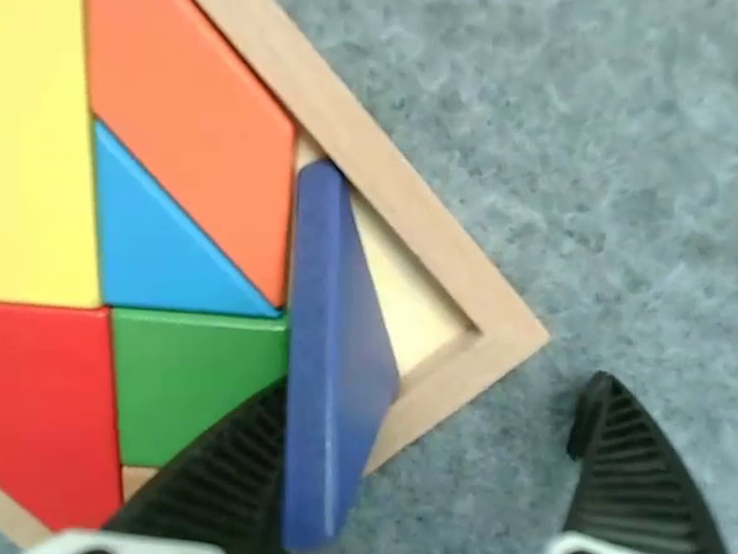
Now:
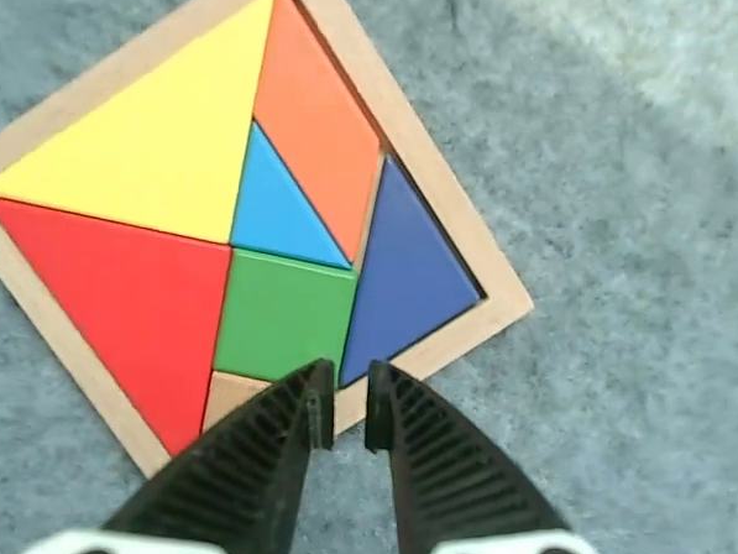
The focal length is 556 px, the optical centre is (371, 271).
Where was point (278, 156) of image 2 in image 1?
[141, 171]
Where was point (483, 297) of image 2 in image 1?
[474, 331]
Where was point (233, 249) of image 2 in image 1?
[111, 311]
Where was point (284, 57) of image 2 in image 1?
[114, 15]
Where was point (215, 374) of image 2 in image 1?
[126, 469]
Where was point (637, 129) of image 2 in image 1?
[695, 41]
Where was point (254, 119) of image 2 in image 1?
[95, 117]
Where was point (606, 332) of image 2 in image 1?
[660, 346]
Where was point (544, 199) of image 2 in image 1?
[557, 171]
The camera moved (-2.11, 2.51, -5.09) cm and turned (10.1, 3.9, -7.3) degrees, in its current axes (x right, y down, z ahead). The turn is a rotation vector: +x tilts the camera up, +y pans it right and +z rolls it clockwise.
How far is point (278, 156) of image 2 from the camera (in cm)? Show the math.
In image 1: (141, 171)
Lens distortion: small
Corrected for the turn = (141, 171) rotated by (-10.1, -3.9, 7.3) degrees = (109, 237)
Disparity in x = 109 − 278 = -169 px
Pixels from centre = 109 − 371 = -262 px
Depth = (focal length × move right − pixels from centre × move ahead) ÷ disparity = (556 × (-2.11) − (-262) × (-5.09)) ÷ (-169) = (-1173.16 − 1333.58) ÷ (-169) = -2506.74 ÷ (-169) = 14.8 cm
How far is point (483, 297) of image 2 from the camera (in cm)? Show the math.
In image 1: (474, 331)
Lens distortion: small
Corrected for the turn = (474, 331) rotated by (-10.1, -3.9, 7.3) degrees = (423, 443)
Disparity in y = 443 − 297 = 146 px
Pixels from centre = 443 − 271 = 172 px
Depth = (focal length × move down − pixels from centre × move ahead) ÷ disparity = (556 × 2.51 − 172 × (-5.09)) ÷ 146 = (1395.56 − (-875.48)) ÷ 146 = 2271.04 ÷ 146 = 15.6 cm
